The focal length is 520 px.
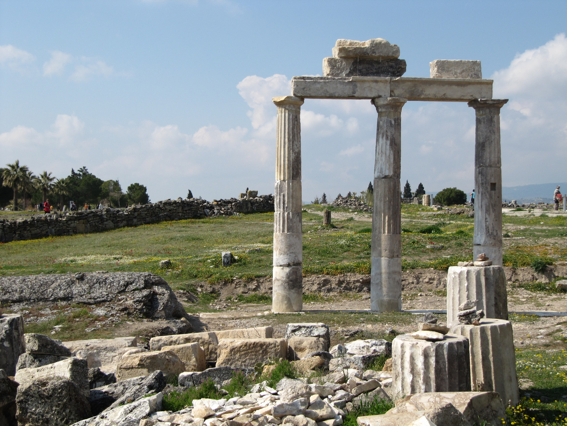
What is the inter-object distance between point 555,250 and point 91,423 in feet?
55.6

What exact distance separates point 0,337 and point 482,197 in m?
11.5

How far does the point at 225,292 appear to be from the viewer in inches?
647

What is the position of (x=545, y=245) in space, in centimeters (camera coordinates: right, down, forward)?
(961, 121, 1897)

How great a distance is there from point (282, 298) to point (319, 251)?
6.86 meters

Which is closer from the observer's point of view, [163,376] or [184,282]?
[163,376]

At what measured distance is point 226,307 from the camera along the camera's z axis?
15.1m

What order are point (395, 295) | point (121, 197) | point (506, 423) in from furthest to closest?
point (121, 197) → point (395, 295) → point (506, 423)

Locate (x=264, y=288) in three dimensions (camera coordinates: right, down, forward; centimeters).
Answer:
(-60, 244, 1664)

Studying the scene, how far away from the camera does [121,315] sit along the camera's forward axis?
11648 millimetres

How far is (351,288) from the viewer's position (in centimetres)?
1672

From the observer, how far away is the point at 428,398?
17.4 ft

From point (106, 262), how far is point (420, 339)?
54.5 feet

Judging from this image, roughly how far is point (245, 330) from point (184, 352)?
159cm

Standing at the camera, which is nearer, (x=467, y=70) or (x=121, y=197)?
(x=467, y=70)

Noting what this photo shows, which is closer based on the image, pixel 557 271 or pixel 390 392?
pixel 390 392

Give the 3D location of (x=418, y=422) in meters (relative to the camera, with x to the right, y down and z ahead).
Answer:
(1.23, 1.91, 4.71)

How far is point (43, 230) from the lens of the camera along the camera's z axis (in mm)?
29359

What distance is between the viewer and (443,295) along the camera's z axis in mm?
16188

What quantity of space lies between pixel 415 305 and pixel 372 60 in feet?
23.3

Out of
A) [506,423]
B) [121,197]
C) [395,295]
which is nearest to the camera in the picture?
[506,423]

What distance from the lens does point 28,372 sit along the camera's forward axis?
23.2 feet

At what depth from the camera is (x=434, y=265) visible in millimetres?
17234
